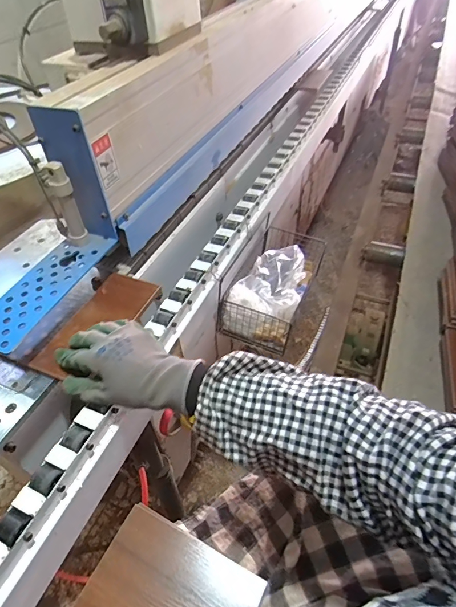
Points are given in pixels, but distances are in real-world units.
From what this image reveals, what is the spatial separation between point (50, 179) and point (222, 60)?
444mm

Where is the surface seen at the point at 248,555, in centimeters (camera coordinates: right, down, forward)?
(2.7, 33.1, 47.2)

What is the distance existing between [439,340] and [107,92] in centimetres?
76.0

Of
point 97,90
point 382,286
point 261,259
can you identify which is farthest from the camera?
point 382,286

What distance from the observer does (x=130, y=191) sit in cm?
57.0

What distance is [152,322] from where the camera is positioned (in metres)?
0.525

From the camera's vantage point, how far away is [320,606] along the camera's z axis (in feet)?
1.455

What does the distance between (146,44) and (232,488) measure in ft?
2.267

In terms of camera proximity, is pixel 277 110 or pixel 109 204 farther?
pixel 277 110

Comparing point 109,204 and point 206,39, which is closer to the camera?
point 109,204

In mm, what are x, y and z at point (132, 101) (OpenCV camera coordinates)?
(-133, -277, 533)

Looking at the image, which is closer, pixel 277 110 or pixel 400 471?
pixel 400 471

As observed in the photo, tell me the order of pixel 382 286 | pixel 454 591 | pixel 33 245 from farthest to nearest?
pixel 382 286
pixel 33 245
pixel 454 591

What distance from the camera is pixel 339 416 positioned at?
1.062 feet

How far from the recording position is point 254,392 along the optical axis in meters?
0.359

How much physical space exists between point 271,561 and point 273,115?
1087mm

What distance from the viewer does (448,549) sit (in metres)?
0.254

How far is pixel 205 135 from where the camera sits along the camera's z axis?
753 millimetres

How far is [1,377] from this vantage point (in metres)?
0.466

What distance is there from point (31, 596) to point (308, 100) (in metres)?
1.408

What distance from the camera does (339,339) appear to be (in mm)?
913

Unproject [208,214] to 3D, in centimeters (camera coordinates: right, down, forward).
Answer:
(-4.4, -19.5, 84.8)

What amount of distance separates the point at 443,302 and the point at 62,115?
0.784 m
